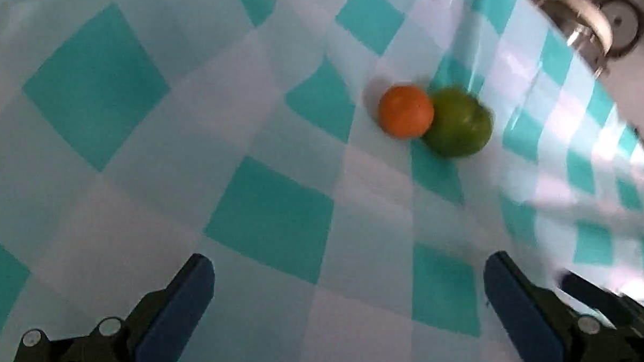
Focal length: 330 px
Q: Rotate the picture 90 degrees anticlockwise: which edge, top or bottom, is the green tomato at [462, 125] now closer to?
A: top
Q: If the image were mistakenly rotated 180 degrees, which side of centre would the green tomato at [462, 125] land on, left or right?
A: left
